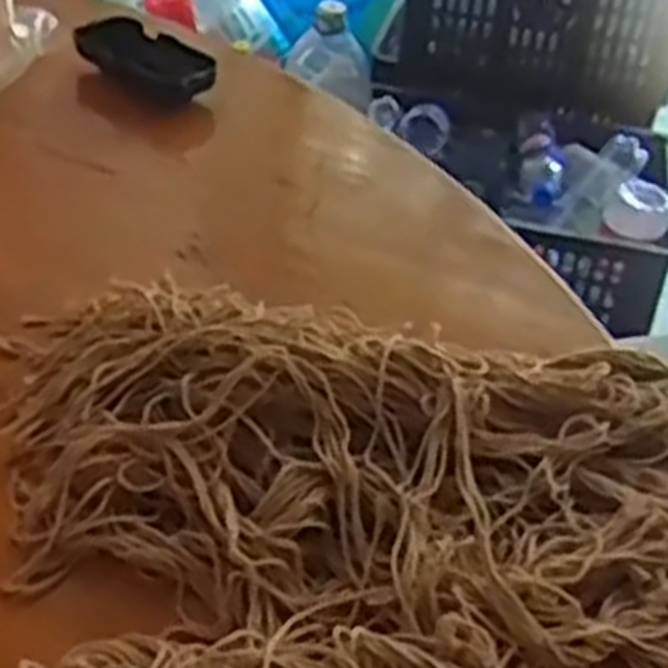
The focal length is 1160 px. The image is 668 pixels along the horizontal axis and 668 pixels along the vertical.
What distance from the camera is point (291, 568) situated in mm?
473

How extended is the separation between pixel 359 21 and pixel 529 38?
0.558 metres

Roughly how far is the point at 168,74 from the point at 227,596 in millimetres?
424

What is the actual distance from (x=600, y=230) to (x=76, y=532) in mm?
1227

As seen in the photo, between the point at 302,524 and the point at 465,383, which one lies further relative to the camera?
the point at 465,383

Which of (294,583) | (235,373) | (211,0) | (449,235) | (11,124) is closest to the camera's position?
(294,583)

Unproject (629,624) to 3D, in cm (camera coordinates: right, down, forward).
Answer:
(12.0, 11.8, 47.2)

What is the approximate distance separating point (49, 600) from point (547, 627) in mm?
201

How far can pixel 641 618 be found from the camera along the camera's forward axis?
1.553 feet

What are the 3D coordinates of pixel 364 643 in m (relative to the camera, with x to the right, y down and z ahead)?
(0.011, 0.113, 0.425)

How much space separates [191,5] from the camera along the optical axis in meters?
2.115

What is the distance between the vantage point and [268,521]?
485 millimetres

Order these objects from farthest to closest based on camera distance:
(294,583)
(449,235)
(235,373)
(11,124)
(11,124) → (449,235) → (235,373) → (294,583)

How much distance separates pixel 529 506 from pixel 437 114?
1.220 m

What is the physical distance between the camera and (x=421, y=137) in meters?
1.719

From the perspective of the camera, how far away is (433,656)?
1.416 ft

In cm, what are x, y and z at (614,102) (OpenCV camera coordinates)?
(44.2, -36.6, 182.9)

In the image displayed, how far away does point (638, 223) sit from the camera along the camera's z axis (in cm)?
157.4

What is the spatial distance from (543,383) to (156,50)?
40.7 cm

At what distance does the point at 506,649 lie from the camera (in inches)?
17.90

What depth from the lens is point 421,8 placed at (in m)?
1.784

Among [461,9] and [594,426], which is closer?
[594,426]
